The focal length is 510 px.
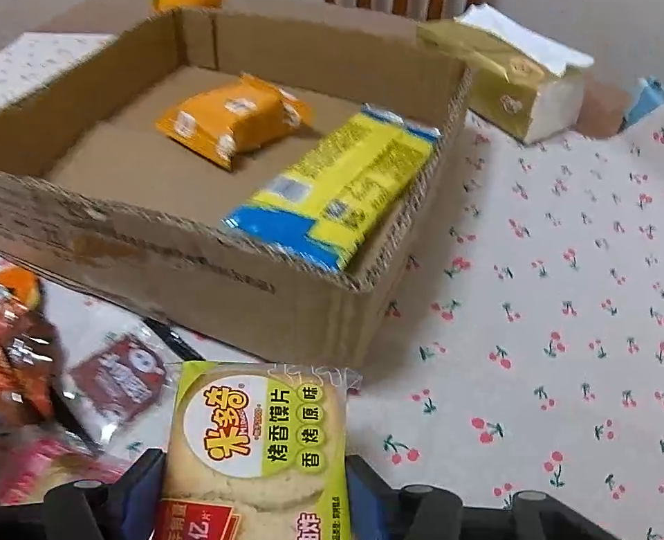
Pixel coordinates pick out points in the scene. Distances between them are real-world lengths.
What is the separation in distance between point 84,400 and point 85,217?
88 mm

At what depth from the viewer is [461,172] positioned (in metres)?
0.37

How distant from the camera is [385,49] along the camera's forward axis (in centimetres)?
36.1

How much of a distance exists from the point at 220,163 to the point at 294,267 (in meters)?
0.15

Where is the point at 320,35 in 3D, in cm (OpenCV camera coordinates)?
(-0.3, -18.2, 37.1)

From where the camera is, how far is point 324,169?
30.0 cm

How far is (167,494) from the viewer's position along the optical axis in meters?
0.12

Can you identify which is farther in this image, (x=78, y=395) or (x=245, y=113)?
(x=245, y=113)

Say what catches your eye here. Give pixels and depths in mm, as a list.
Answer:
- cherry-print tablecloth [584,299]: 297 mm
- orange packet [235,122]: 311 mm
- tissue pack [515,74]: 375 mm
- yellow-and-blue packet [342,188]: 289 mm
- open cardboard box [162,257]: 211 mm

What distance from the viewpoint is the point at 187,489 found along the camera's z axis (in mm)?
119

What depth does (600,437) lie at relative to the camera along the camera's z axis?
0.23m

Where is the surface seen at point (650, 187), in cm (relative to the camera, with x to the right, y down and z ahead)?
(27.3, -7.9, 37.6)

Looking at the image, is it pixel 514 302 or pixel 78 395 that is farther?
pixel 514 302

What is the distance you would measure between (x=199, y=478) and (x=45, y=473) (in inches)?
4.13

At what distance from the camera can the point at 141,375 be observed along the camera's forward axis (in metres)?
0.23

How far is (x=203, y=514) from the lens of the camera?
0.12 metres

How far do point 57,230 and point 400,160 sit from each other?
207mm

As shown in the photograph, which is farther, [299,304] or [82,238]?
[82,238]
